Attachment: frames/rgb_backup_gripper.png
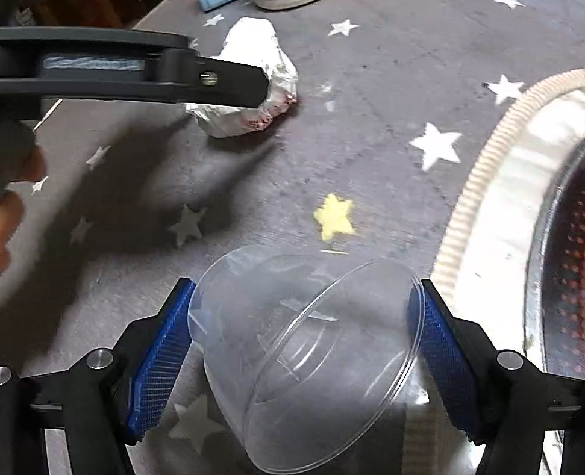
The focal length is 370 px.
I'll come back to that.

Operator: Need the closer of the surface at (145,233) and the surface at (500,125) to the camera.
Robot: the surface at (500,125)
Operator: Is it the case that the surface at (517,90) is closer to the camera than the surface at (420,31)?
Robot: yes
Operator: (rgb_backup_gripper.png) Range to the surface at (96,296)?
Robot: 18.0 centimetres
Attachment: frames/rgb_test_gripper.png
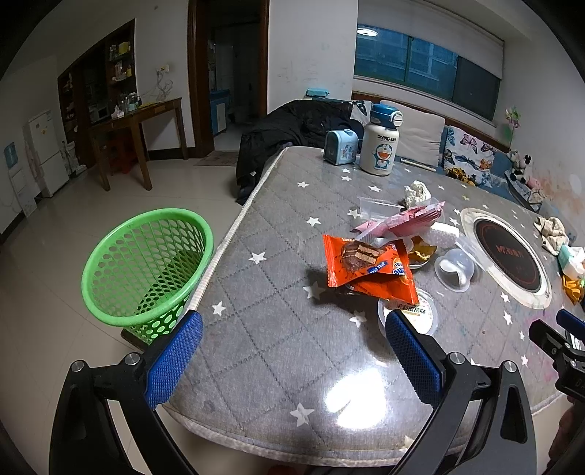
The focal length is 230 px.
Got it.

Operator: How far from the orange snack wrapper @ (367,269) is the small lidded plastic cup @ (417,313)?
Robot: 7.1 centimetres
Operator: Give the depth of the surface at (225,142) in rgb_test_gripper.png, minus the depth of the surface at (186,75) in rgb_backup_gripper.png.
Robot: 258.9 centimetres
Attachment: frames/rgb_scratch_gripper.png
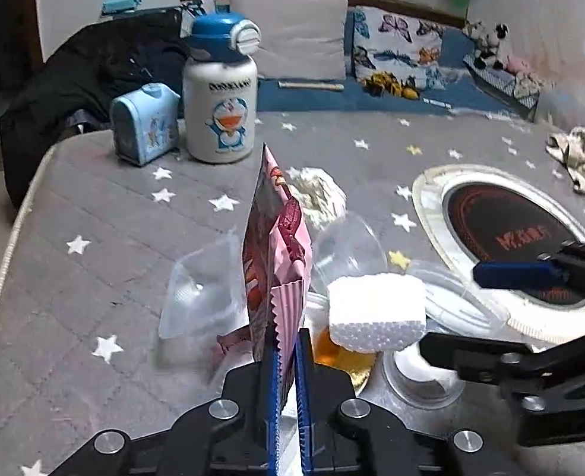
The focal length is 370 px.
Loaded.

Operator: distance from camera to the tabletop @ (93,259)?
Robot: 29.8 centimetres
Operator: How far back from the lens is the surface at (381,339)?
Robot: 19.9 centimetres
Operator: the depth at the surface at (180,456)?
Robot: 6.2 centimetres
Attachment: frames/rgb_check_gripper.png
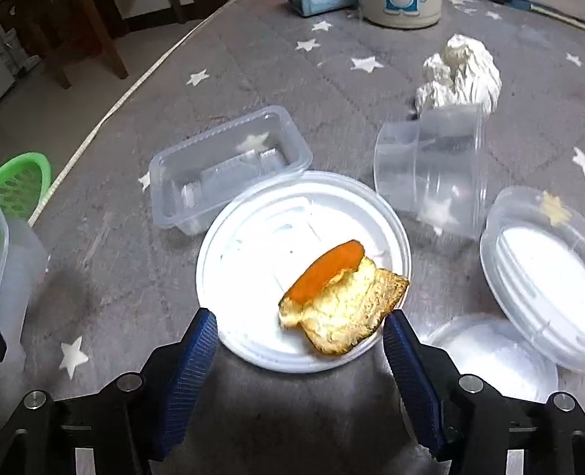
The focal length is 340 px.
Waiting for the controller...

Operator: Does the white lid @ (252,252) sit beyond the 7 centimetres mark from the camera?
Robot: yes
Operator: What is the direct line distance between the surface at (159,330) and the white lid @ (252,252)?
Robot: 6.5 centimetres
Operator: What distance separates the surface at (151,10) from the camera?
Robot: 208.9 centimetres
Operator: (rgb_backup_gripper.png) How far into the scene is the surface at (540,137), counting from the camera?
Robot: 14.8 centimetres
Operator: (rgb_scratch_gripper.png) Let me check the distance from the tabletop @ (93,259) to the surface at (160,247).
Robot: 6.6 centimetres
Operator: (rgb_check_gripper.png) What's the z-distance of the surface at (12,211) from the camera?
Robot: 40.0 centimetres
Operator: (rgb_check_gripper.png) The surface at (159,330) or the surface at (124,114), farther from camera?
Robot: the surface at (124,114)
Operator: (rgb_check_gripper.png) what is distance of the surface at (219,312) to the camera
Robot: 14.9 centimetres
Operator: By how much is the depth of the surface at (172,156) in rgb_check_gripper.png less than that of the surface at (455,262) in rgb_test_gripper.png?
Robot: 6.1 centimetres
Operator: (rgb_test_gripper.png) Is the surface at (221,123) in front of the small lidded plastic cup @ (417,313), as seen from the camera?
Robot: no
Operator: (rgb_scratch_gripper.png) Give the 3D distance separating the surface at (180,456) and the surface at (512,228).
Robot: 46.0 centimetres
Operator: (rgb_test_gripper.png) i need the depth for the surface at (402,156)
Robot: 158.0 centimetres
